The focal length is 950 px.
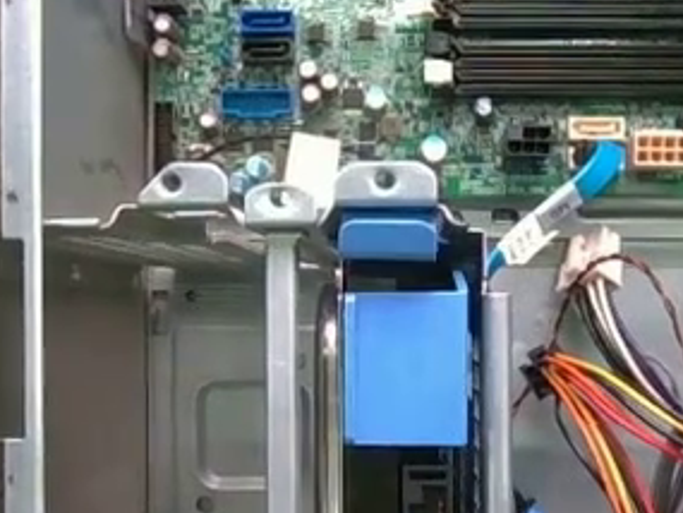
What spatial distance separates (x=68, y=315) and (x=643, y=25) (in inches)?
7.58

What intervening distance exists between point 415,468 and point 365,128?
16.1cm

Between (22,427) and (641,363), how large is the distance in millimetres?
186

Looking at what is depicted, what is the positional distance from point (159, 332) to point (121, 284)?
0.035m

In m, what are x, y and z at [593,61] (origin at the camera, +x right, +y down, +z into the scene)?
(0.079, -0.061, 0.297)

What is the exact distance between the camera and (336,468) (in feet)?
0.545

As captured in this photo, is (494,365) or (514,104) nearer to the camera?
(494,365)

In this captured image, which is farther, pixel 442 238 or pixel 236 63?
pixel 236 63

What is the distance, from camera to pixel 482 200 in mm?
309

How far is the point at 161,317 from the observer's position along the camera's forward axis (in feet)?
1.054

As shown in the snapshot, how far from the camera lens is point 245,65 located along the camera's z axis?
309 mm

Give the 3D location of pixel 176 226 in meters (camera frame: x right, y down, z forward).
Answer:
(-0.031, -0.005, 0.179)

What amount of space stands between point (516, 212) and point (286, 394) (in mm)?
164

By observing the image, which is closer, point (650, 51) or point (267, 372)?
point (267, 372)

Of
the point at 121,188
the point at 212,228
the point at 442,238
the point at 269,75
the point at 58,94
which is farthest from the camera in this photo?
the point at 269,75

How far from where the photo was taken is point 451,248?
0.543ft

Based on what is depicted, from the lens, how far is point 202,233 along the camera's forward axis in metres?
0.192

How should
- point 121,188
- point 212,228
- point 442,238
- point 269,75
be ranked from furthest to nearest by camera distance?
point 269,75 → point 121,188 → point 212,228 → point 442,238

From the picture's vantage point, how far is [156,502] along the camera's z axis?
316 mm

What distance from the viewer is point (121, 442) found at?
0.287m

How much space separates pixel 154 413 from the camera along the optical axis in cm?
31.9

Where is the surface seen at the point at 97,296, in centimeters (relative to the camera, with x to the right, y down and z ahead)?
(-6.7, 1.1, 26.6)

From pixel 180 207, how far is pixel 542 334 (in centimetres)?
17.2
